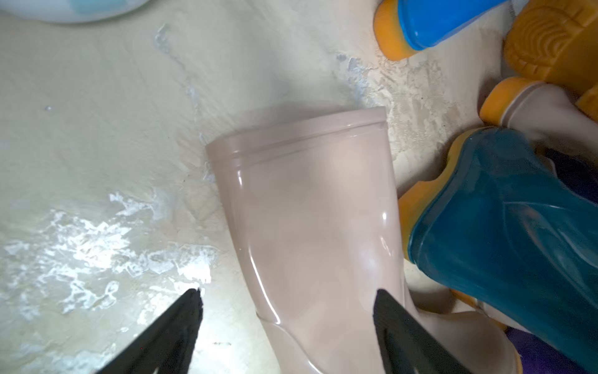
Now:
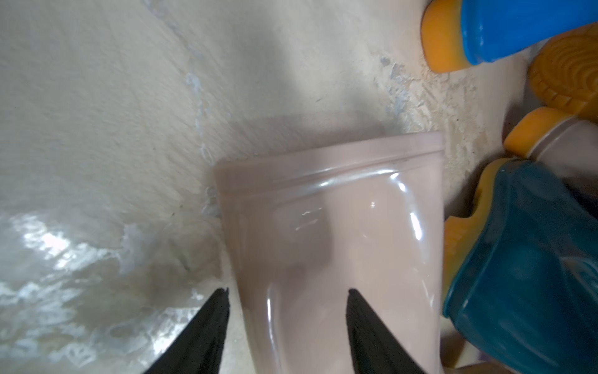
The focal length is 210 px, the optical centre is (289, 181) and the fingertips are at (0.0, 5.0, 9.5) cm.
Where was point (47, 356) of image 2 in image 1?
[115, 268]
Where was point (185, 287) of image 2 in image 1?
[196, 231]
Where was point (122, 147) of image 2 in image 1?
[149, 138]
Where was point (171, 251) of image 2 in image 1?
[184, 205]
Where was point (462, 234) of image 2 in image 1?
[424, 193]
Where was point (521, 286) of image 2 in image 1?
[467, 227]
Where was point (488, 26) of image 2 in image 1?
[418, 19]
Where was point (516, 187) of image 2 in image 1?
[479, 151]
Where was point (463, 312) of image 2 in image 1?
[421, 253]
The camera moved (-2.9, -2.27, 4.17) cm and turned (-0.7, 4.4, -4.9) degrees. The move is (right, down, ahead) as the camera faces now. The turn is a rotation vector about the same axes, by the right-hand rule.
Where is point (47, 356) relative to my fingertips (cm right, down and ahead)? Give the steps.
Same point in image 1: (115, 268)
Lens distortion: small
With the camera's turn undone = (115, 268) rotated by (0.7, -4.4, 4.9) degrees = (79, 254)
Shift in y = 254 - 356 = -102 px
Pixels from centre = 254 - 181 = 73 px
Depth = (focal length · move down - pixels from centre · move ahead) / shift = (210 · (-2.27) - 73 · 4.17) / (-102) = (-476.7 - 304.41) / (-102) = -781.11 / (-102) = 7.7 cm
Right of the camera ≈ -8.9 cm
Down from the camera ≈ 6.0 cm
From the fingertips = (right, down, depth) - fingertips = (-8.9, 6.0, 7.7) - (0.0, 5.0, 9.5) = (-8.9, 1.0, -1.8) cm
Between the fingers? no
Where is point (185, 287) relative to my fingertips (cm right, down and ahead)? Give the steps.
Same point in image 1: (196, 231)
Lens distortion: small
With the camera's turn undone = (196, 231) rotated by (0.7, -4.4, 4.9) degrees = (172, 221)
Shift in y = 221 - 287 = -66 px
Pixels from centre = 221 - 181 = 40 px
Depth = (focal length · move down - pixels from centre · move ahead) / shift = (210 · (-2.27) - 40 · 4.17) / (-66) = (-476.7 - 166.8) / (-66) = -643.5 / (-66) = 9.8 cm
Right of the camera ≈ -4.8 cm
Down from the camera ≈ 4.6 cm
From the fingertips = (right, down, depth) - fingertips = (-4.8, 4.6, 9.8) - (0.0, 5.0, 9.5) = (-4.8, -0.4, 0.3) cm
Between the fingers? maybe
